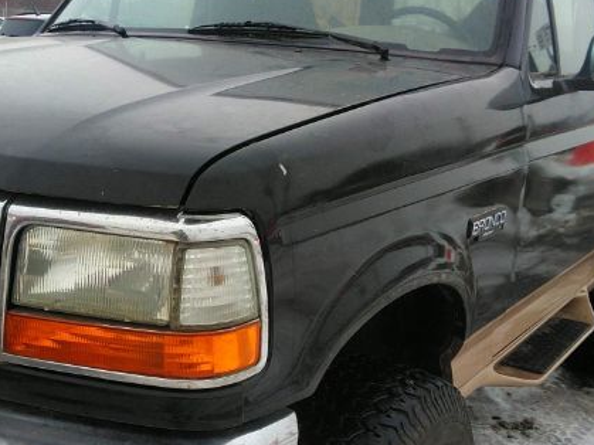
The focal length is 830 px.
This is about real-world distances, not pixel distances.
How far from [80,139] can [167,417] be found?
1.69 ft

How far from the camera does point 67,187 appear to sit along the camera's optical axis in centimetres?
138

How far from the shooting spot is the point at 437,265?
197cm

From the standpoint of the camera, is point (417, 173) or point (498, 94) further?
point (498, 94)

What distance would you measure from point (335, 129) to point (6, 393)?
0.80 meters

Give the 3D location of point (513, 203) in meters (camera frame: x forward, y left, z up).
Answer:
(2.40, -0.59, 0.05)

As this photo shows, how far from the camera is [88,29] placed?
296 centimetres

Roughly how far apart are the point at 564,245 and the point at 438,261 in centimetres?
112

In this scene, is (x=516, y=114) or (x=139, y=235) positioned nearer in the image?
(x=139, y=235)

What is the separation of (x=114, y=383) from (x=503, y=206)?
1.30 metres

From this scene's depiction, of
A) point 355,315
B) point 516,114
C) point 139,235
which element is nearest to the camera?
point 139,235

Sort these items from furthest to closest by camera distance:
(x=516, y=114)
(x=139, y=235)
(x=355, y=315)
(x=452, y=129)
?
(x=516, y=114) → (x=452, y=129) → (x=355, y=315) → (x=139, y=235)

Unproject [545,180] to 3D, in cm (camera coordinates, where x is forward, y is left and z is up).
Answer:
(260, -73, 12)

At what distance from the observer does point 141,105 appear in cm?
164

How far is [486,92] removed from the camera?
2244 mm

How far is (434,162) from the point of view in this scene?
1937mm

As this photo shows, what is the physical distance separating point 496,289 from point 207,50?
3.49 feet

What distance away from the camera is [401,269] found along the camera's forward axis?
1819mm

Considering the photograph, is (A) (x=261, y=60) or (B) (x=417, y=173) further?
(A) (x=261, y=60)

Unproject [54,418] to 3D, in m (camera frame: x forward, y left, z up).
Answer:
(1.45, 0.43, -0.35)

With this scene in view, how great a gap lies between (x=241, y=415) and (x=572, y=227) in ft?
6.06

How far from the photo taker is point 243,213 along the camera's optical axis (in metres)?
1.41

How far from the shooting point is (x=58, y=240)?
55.2 inches
